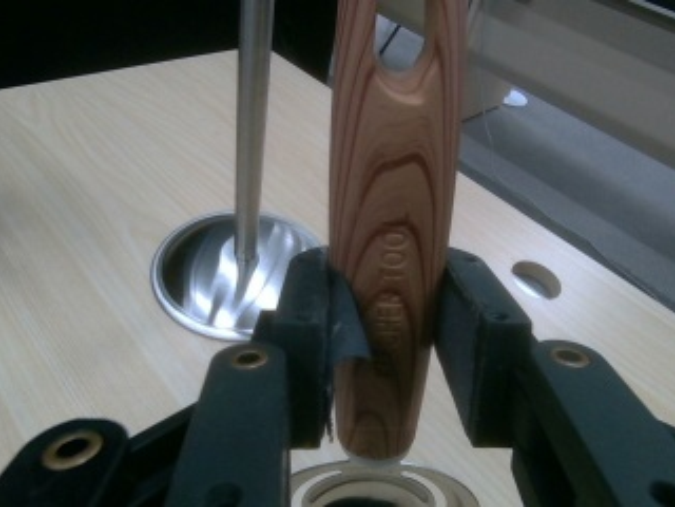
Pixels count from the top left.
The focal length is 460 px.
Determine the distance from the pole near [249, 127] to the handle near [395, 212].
236 mm
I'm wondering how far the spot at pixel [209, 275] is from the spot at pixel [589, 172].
1890 mm
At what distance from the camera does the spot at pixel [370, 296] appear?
94 mm
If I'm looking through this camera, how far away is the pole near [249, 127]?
301 mm
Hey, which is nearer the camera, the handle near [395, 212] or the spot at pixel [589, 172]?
The handle near [395, 212]
